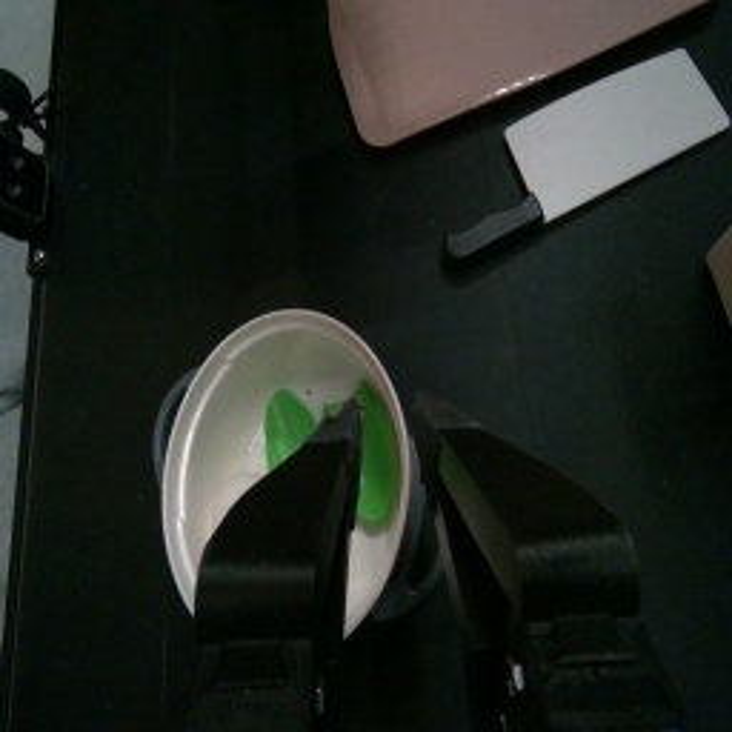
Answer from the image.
the surface at (364, 656) vs the cleaver at (587, 150) closest: The surface at (364, 656)
the pink board at (484, 58) depth (from camera): 294mm
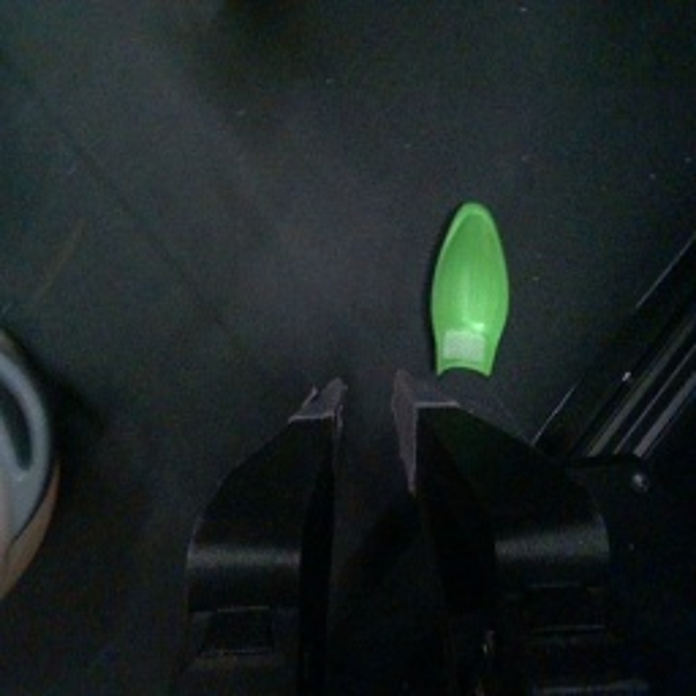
the surface at (305, 493) vs the corn husk at (471, 286) closest: The surface at (305, 493)
the black table at (191, 191) depth (from camera): 179mm
